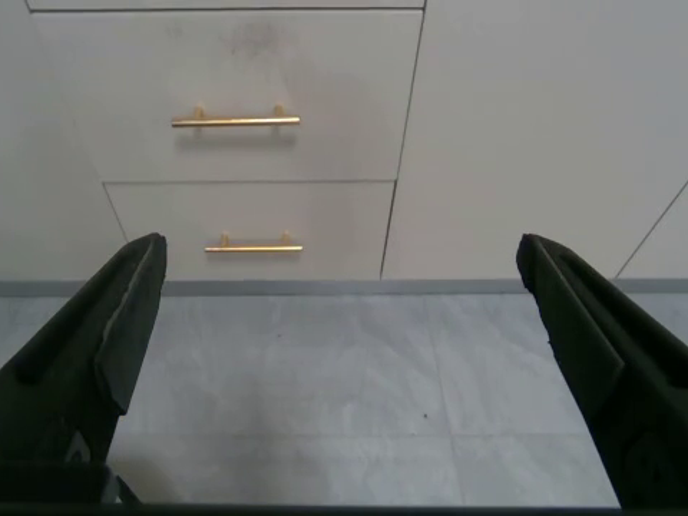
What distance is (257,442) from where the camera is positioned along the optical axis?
75.9cm

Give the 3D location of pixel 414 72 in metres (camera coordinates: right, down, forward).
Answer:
(0.088, -0.234, 0.597)

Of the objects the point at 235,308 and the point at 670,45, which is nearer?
the point at 670,45

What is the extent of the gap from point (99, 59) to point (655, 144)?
2.537 feet

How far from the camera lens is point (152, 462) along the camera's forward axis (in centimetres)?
73.1

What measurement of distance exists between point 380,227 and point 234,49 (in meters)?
0.38

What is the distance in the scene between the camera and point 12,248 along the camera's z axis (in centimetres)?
79.5

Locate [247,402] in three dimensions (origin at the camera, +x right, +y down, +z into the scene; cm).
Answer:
(-16.6, 24.7, 79.1)

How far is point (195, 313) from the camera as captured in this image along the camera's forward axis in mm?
890

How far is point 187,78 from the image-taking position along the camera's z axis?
56.7 cm

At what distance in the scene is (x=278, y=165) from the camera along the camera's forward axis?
690 mm

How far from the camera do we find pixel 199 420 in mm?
771

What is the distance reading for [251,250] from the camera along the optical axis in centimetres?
80.3

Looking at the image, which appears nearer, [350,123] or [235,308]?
[350,123]

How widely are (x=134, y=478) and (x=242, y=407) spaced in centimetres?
19.9

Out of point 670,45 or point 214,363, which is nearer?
point 670,45

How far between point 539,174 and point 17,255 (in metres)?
0.91

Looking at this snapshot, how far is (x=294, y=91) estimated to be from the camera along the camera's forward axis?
1.958 ft

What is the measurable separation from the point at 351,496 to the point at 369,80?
1.994 ft

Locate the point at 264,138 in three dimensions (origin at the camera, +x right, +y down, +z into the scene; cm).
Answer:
(-11.2, -16.7, 64.7)

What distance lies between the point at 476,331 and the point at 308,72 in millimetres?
565
